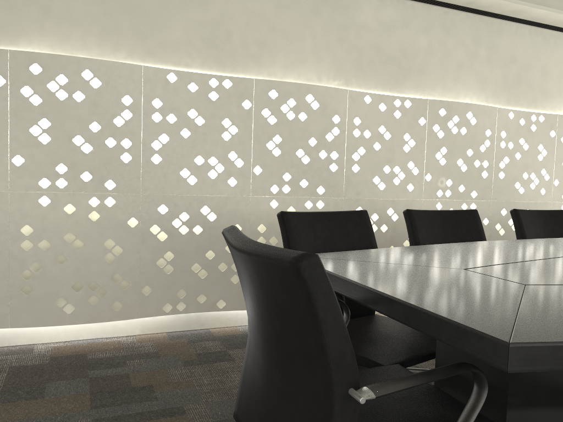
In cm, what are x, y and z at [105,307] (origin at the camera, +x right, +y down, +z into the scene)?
(-89, 49, 247)

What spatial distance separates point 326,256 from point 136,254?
1.48m

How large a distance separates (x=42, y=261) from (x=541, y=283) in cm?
215

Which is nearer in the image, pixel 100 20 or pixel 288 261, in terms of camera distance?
pixel 288 261

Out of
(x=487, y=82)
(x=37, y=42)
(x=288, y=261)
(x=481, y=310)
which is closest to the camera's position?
(x=288, y=261)

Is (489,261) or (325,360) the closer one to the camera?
(325,360)

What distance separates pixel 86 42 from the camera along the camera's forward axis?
7.91ft

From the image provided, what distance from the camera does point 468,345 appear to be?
712mm

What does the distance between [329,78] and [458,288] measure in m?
2.18

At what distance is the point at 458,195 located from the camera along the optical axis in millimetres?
3334

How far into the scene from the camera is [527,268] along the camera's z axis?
1238 mm

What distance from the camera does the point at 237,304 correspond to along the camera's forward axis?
9.06 feet

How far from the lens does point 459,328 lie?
729 millimetres

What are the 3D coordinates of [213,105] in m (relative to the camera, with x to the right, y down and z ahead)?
(-0.37, -0.57, 2.63)

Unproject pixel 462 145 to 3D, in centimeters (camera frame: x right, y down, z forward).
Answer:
(122, -44, 328)

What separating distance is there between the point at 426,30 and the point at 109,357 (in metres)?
2.71

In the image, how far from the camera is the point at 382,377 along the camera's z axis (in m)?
1.19

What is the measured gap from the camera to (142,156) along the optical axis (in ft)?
8.19

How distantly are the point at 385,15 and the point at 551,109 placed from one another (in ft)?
5.17

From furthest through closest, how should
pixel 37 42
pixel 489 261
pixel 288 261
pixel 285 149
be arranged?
pixel 285 149
pixel 37 42
pixel 489 261
pixel 288 261

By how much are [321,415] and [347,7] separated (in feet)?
8.85

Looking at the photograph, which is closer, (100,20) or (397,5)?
(100,20)

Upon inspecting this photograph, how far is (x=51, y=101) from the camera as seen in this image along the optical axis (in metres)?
2.31
